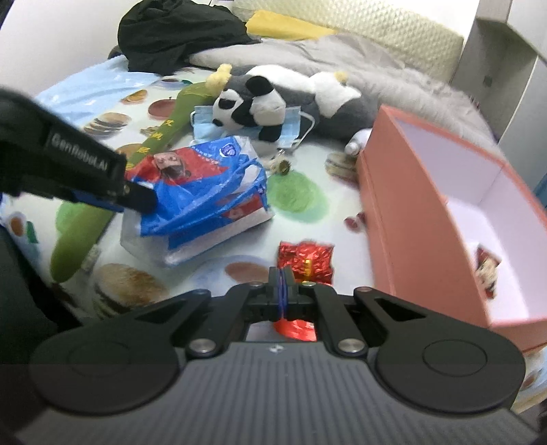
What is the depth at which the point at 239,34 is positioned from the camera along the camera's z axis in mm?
766

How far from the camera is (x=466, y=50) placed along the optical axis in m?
1.280

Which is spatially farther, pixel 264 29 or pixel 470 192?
pixel 264 29

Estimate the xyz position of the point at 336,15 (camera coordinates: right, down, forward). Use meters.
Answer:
(0.436, -1.478, 1.450)

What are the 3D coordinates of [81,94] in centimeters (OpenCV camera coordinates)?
(-52.5, -31.2, 46.8)

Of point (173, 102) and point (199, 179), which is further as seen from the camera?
point (173, 102)

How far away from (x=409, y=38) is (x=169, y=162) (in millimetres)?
2045

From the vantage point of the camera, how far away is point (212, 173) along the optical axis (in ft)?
0.685

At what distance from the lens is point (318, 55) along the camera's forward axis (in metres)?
0.813

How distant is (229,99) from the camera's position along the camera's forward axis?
1.098ft

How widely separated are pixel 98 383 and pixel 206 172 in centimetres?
18.8

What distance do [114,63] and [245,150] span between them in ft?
2.902

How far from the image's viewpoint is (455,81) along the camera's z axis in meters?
1.489

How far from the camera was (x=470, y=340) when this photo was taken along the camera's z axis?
4.8 centimetres

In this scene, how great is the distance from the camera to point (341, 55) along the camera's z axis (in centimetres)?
84.3

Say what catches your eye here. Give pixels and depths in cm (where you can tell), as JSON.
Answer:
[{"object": "small red packet", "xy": [487, 270], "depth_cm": 25.6}, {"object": "open orange box", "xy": [410, 219], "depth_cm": 21.5}, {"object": "red foil packet", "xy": [305, 262], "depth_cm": 23.4}, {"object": "grey duvet", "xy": [376, 65]}]

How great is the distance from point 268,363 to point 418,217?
0.198 m

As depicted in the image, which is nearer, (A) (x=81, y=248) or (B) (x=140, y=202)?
(B) (x=140, y=202)
